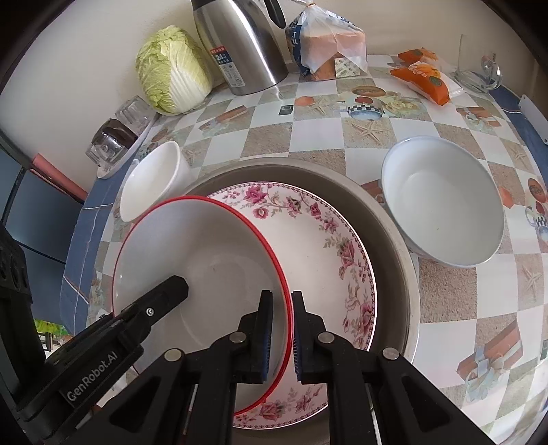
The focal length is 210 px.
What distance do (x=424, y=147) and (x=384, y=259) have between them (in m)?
0.114

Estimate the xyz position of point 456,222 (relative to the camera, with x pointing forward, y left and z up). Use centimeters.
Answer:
(13.4, -15.6, 1.7)

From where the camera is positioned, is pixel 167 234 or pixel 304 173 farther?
pixel 304 173

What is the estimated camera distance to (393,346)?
9.5cm

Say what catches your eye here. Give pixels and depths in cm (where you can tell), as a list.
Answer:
- round metal tray [387, 219]: 11.9 cm
- square white bowl marked MAX [153, 181]: 26.8 cm
- round white bowl [441, 202]: 14.3 cm
- steel thermos jug [239, 44]
- red-rimmed white bowl [205, 252]: 14.3 cm
- floral plate [325, 239]: 14.6 cm

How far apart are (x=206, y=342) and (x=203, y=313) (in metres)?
0.022

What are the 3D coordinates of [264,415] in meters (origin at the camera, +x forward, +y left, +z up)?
(0.103, 0.008, -0.114)

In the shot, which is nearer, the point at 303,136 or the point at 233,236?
the point at 233,236

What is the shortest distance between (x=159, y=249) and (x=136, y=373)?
0.713 feet

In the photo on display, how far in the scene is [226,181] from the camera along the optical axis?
6.83 inches

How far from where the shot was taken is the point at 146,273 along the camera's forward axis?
12.4cm

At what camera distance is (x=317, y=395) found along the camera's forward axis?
101 millimetres

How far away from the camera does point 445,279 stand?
0.462ft

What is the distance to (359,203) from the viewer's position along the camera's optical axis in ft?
0.425

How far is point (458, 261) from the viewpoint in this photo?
0.123m

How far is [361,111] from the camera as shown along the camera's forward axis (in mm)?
233

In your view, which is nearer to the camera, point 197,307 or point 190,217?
point 190,217

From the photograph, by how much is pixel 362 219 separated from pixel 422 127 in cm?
20.4
